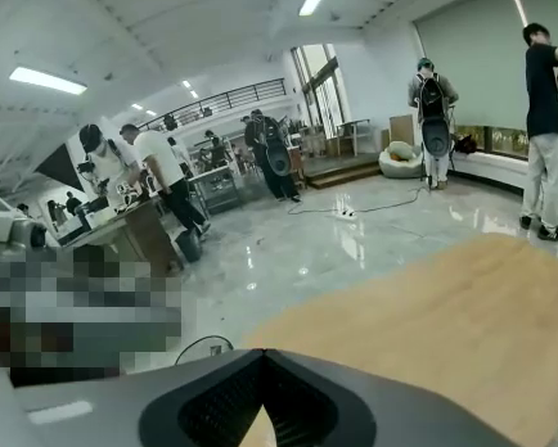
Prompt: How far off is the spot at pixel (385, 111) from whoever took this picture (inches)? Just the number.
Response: 136

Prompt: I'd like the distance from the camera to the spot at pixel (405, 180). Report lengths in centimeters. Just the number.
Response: 269

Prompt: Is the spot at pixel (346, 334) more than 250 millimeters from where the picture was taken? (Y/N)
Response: Y

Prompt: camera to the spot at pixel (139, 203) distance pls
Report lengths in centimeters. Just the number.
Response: 143

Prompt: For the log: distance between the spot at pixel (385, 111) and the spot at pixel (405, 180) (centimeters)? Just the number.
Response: 175

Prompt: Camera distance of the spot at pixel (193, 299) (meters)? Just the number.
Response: 1.27

